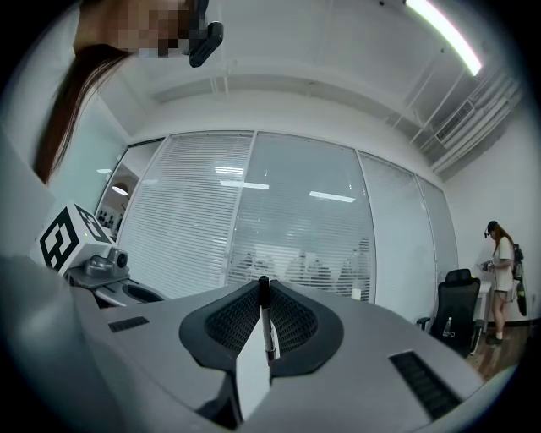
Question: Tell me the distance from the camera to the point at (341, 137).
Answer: 122.0 cm.

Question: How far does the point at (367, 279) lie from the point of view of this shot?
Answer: 73.5 cm.

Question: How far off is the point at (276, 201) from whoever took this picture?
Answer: 92.5 cm.

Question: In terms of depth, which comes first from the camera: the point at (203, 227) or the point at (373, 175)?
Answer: The point at (203, 227).

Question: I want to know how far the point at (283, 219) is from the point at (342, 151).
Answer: 100.7 cm.

